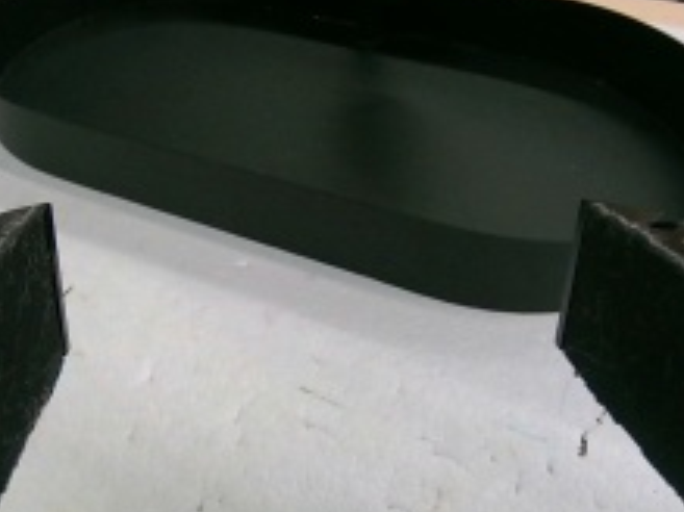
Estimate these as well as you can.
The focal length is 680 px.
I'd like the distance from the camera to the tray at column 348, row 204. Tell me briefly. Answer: Around 20.3 centimeters.
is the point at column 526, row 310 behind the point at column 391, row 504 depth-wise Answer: Yes.
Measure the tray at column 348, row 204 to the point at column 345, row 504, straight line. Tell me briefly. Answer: approx 8.5 centimeters
